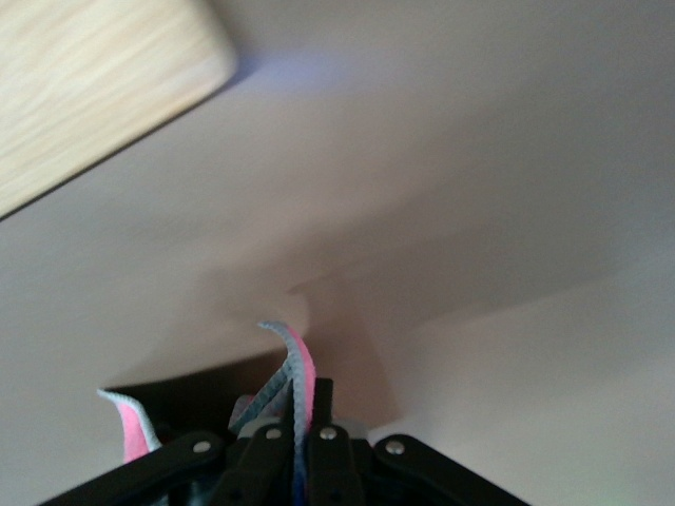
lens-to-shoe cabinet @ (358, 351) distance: not in frame
wooden board pixel: (95, 84)
